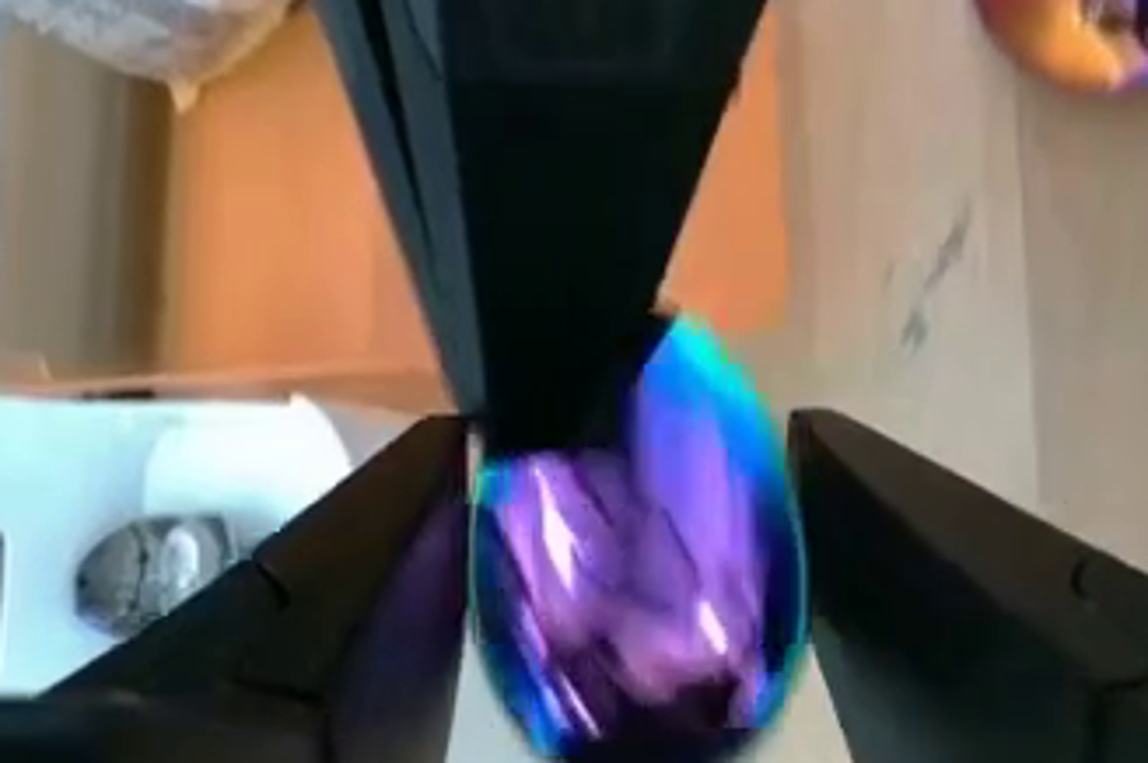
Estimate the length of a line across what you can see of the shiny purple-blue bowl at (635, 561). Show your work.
Real size ≈ 2.9 cm
Edge pixels: (555, 450), (765, 725)
Apparent size = √((765 - 555)² + (725 - 450)²) = 346 px
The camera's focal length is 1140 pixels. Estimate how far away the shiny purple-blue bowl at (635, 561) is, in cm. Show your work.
Distance from the camera = focal length · real size / apparent size = 1140 · 2.9 / 346 = 9.6 cm
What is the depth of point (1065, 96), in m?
0.232
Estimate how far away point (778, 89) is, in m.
0.273
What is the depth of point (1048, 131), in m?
0.233
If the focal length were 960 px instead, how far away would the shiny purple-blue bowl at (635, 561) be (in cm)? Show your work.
Distance from the camera = focal length · real size / apparent size = 960 · 2.9 / 346 = 8.0 cm
